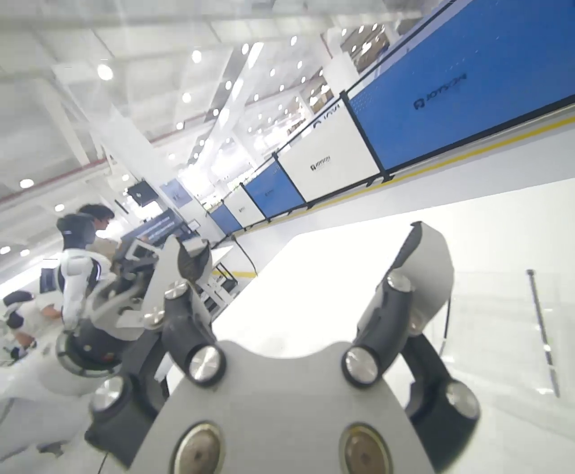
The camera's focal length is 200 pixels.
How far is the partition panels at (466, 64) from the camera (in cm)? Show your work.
Physical size ≈ 88.2 cm
Edges: (449, 19), (493, 133)
Apparent size = sqrt((493 - 449)^2 + (133 - 19)^2) = 122 px
Depth = focal length * physical size / apparent size = 200 * 88.2 / 122 = 144.6 cm
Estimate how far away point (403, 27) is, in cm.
475.4
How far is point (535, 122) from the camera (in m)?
1.465
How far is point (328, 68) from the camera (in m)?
4.880
